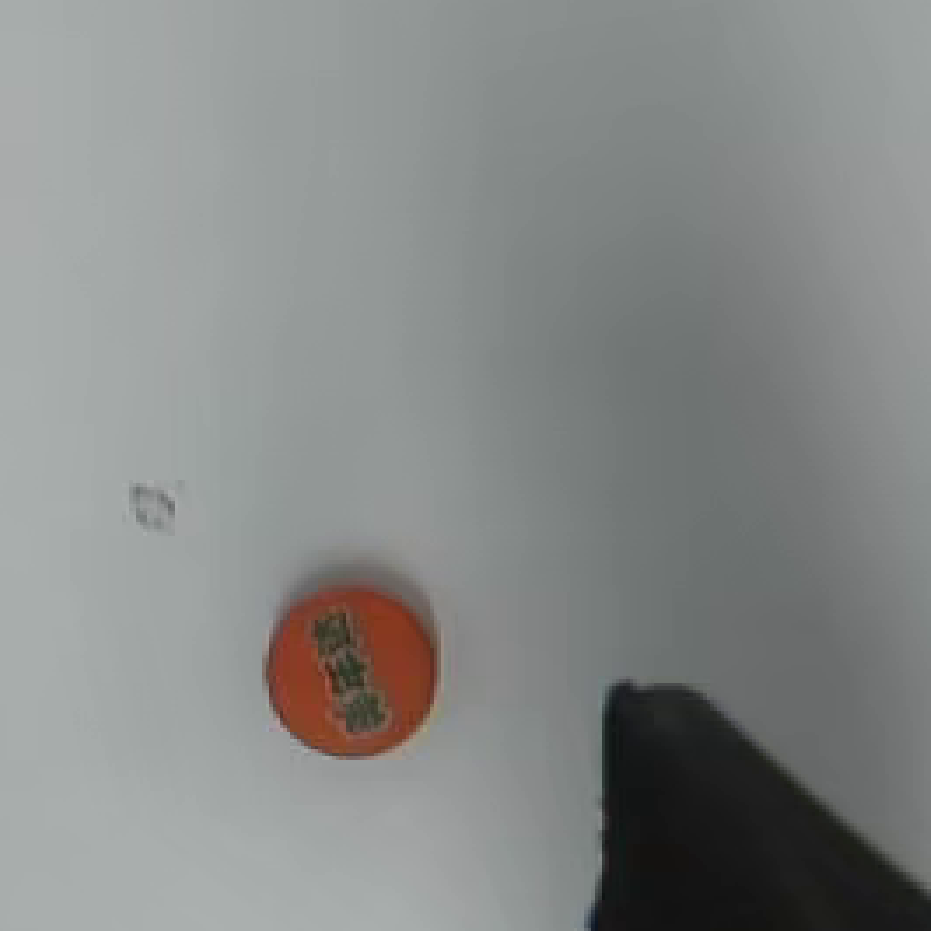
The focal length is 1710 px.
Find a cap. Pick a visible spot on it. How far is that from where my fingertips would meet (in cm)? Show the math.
Where the fingertips would meet: pixel (254, 831), depth: about 12.1 cm
Cap: pixel (351, 666), depth: about 27.5 cm
Ahead = object depth - fingertip depth = 27.5 - 12.1 = 15.4 cm
Right of the fingertips: about 1.4 cm
Down from the fingertips: about 0.6 cm
Distance = sqrt(ahead^2 + right^2 + down^2) = sqrt(15.4^2 + 1.4^2 + 0.6^2) = 15.5 cm
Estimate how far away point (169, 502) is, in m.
0.30
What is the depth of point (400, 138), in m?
0.30
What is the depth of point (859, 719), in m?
0.28
